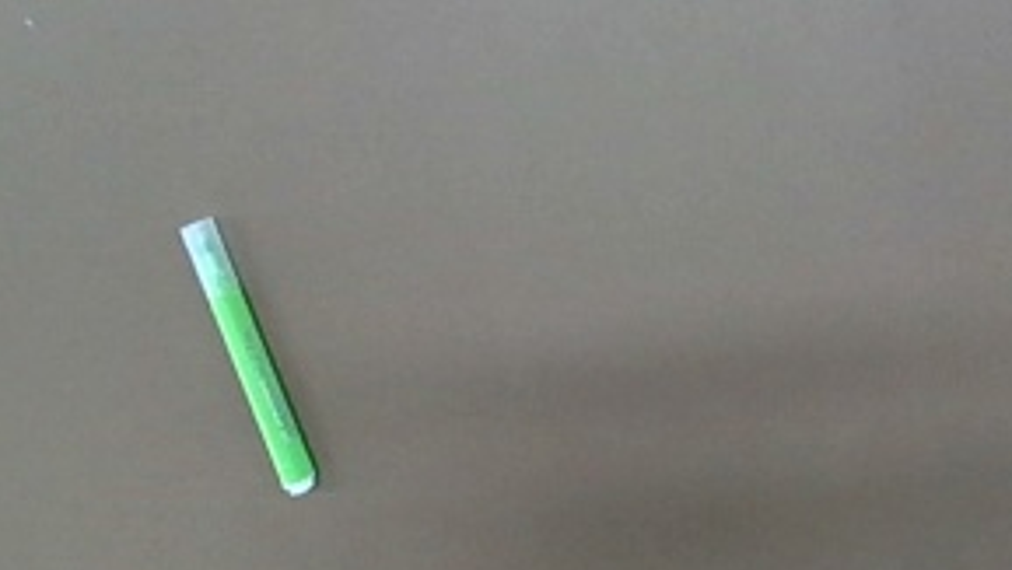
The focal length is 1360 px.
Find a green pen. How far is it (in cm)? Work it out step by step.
Location: (211, 264)
Endpoints: (196, 221), (304, 490)
Span in the image = sqrt((304 - 196)^2 + (490 - 221)^2) = 290 px
Actual span: about 13.2 cm
Distance from the camera = focal length * actual span / span in the image = 1360 * 13.2 / 290 = 61.9 cm
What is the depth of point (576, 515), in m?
0.614
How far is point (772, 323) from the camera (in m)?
0.600
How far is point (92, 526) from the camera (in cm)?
63.3
